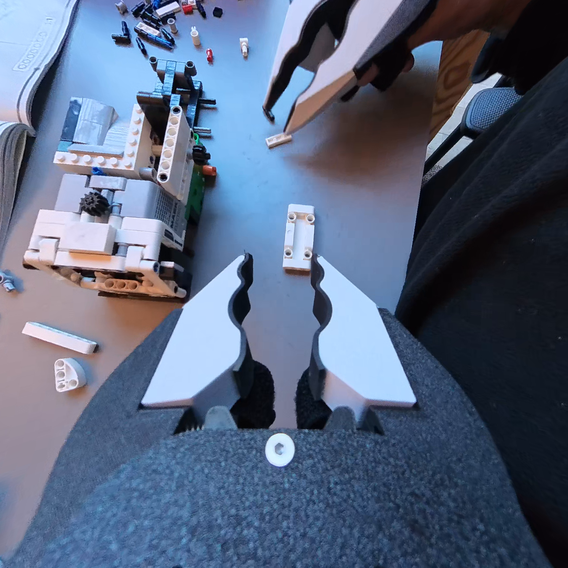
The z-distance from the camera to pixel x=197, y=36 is 23.5 cm.
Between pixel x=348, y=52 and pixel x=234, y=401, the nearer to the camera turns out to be pixel x=234, y=401.
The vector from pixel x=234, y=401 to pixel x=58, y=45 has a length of 37.4 cm.
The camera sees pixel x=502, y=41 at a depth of 21.6 cm.
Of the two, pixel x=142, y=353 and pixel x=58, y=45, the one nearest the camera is pixel x=142, y=353.
